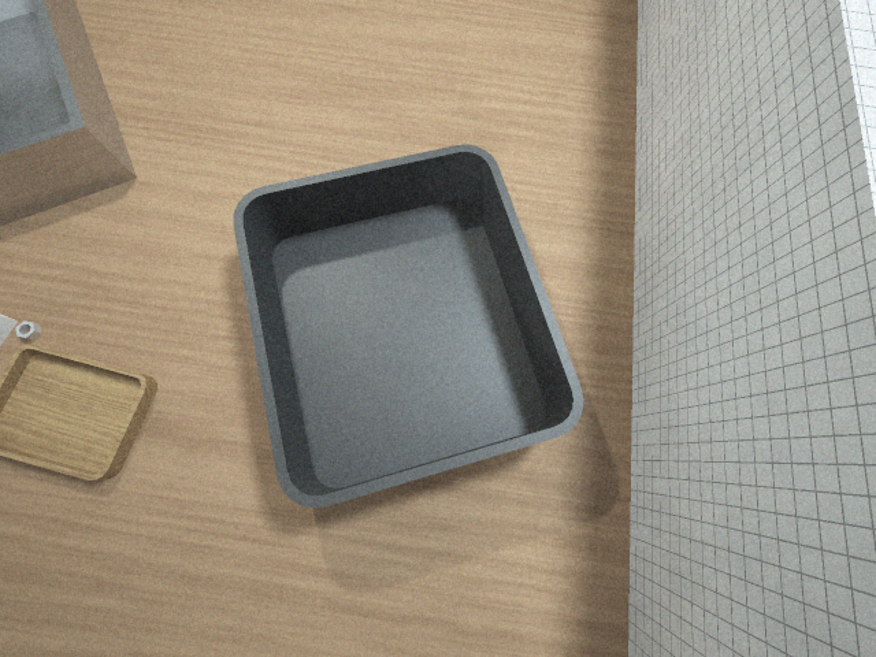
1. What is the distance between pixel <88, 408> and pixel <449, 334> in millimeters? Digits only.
278
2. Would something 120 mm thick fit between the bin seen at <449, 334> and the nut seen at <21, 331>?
yes
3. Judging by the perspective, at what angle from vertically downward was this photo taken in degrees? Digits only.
17
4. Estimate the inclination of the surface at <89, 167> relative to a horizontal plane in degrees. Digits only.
90
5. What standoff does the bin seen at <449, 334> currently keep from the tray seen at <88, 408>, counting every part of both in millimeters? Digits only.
97
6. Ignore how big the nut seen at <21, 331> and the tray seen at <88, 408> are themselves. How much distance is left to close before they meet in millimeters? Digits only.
10
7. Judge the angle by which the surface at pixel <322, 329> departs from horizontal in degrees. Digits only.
0
